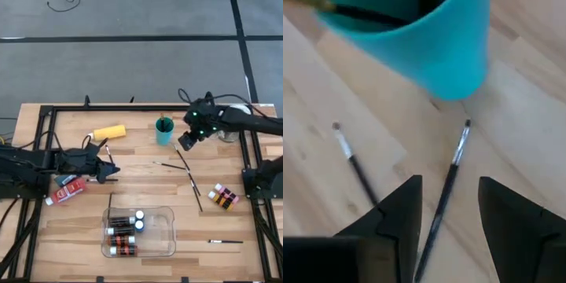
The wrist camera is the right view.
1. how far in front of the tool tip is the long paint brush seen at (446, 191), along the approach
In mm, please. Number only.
84
